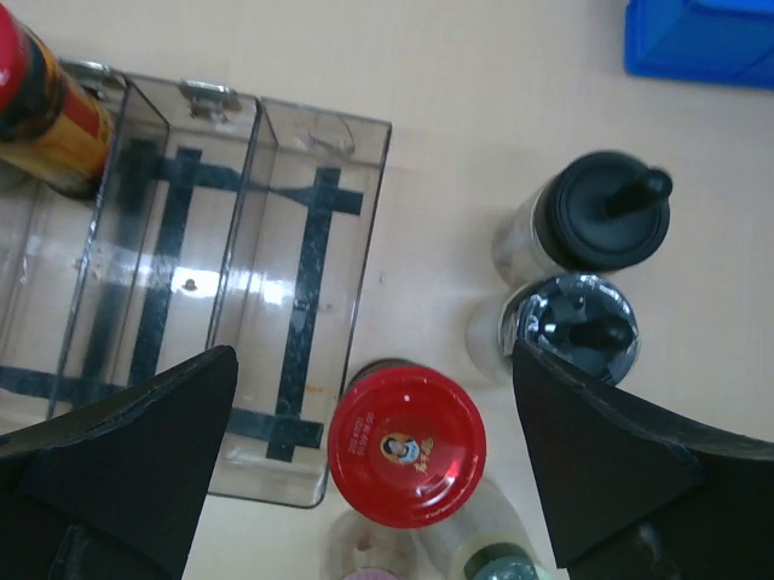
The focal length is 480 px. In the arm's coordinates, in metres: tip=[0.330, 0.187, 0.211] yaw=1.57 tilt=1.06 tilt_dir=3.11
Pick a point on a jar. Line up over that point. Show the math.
Jar: pixel (367, 550)
Spot straight below the gripper: (372, 369)
Gap right in the image ≈ -0.005 m
Gap up in the image ≈ -0.118 m
Image right, in the arm's axes = (cos(yaw), sin(yaw)) = (cos(1.57), sin(1.57)) = (0.001, 1.000)
Image up, in the arm's axes = (-sin(yaw), cos(yaw)) = (-1.000, 0.001)
Move = gap right × image right + gap up × image up = -0.005 × (0.001, 1.000) + (-0.118) × (-1.000, 0.001) = (0.118, -0.005) m
Goal = tip + move = (0.330, 0.187) + (0.118, -0.005) = (0.448, 0.182) m
Length of the move = √(0.118² + (-0.005)²) = 0.118 m
Lined up to begin with (within 0.02 m)? 0.118 ≥ 0.02, so no
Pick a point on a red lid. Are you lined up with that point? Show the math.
Red lid: pixel (406, 438)
Spot straight below the gripper: (372, 369)
Gap right in the image ≈ 0.013 m
Gap up in the image ≈ -0.030 m
Image right, in the arm's axes = (cos(yaw), sin(yaw)) = (cos(1.57), sin(1.57)) = (0.001, 1.000)
Image up, in the arm's axes = (-sin(yaw), cos(yaw)) = (-1.000, 0.001)
Move = gap right × image right + gap up × image up = 0.013 × (0.001, 1.000) + (-0.030) × (-1.000, 0.001) = (0.030, 0.013) m
Goal = tip + move = (0.330, 0.187) + (0.030, 0.013) = (0.360, 0.200) m
Length of the move = √(0.030² + 0.013²) = 0.033 m
Lined up (within 0.02 m)? 0.033 ≥ 0.02, so no
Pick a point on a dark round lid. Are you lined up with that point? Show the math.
Dark round lid: pixel (602, 210)
Spot straight below the gripper: (372, 369)
Gap right in the image ≈ 0.114 m
Gap up in the image ≈ 0.074 m
Image right, in the arm's axes = (cos(yaw), sin(yaw)) = (cos(1.57), sin(1.57)) = (0.001, 1.000)
Image up, in the arm's axes = (-sin(yaw), cos(yaw)) = (-1.000, 0.001)
Move = gap right × image right + gap up × image up = 0.114 × (0.001, 1.000) + 0.074 × (-1.000, 0.001) = (-0.074, 0.114) m
Goal = tip + move = (0.330, 0.187) + (-0.074, 0.114) = (0.256, 0.301) m
Length of the move = √((-0.074)² + 0.114²) = 0.136 m
Lined up (within 0.02 m)? 0.136 ≥ 0.02, so no
